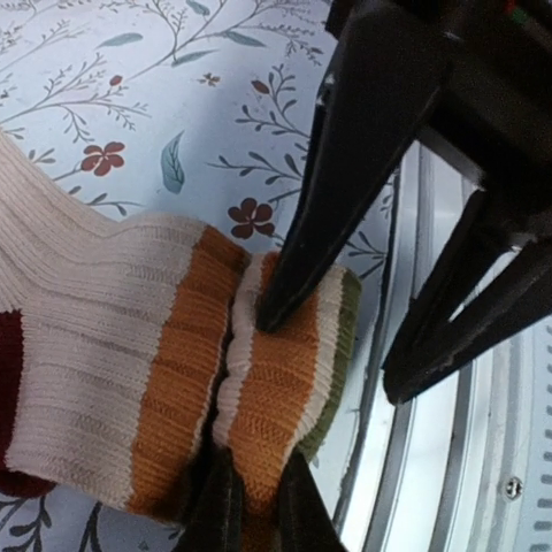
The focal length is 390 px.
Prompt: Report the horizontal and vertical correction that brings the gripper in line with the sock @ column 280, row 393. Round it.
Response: Right by 0cm and up by 2cm.

